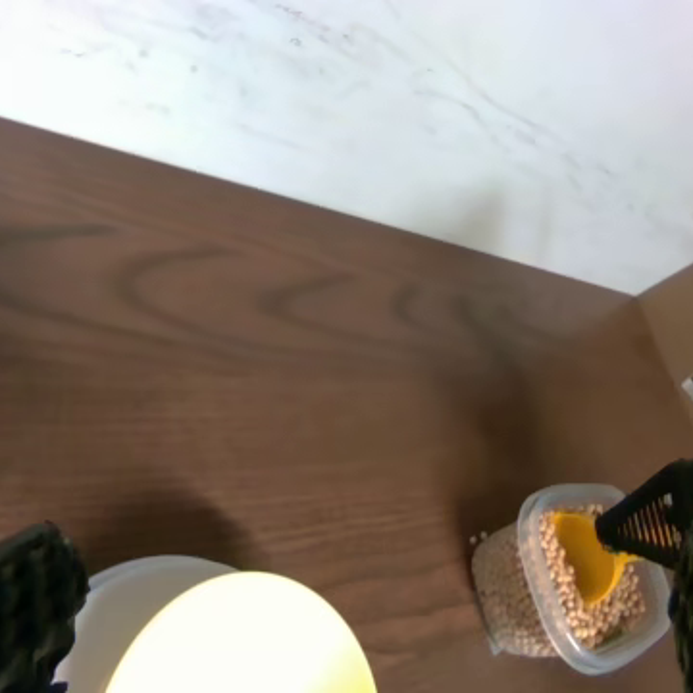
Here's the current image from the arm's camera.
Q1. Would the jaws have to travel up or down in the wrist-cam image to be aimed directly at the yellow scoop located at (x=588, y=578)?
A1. Down.

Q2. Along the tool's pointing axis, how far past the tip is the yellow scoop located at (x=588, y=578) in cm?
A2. Approximately 25.6cm.

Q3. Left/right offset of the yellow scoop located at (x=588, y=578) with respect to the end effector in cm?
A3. Right 14.3cm.

